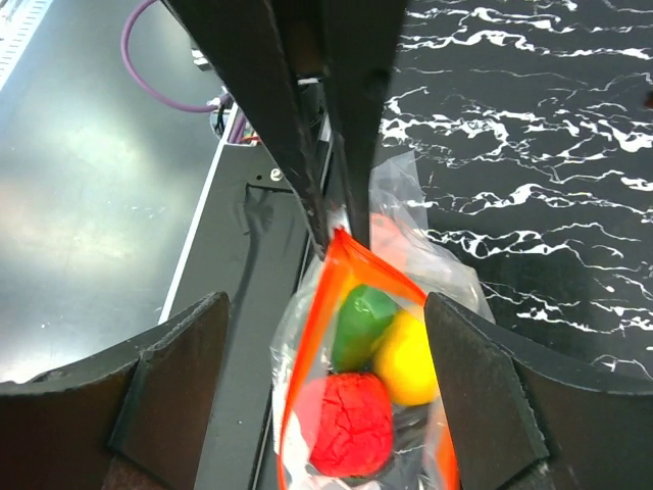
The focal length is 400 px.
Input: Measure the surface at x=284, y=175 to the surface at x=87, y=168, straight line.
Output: Around 44.8 cm.
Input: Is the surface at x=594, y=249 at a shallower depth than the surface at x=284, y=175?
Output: No.
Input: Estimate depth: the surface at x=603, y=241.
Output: Around 38.9 cm.
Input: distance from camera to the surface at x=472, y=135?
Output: Around 44.6 cm.
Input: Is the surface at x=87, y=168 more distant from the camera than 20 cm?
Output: Yes.
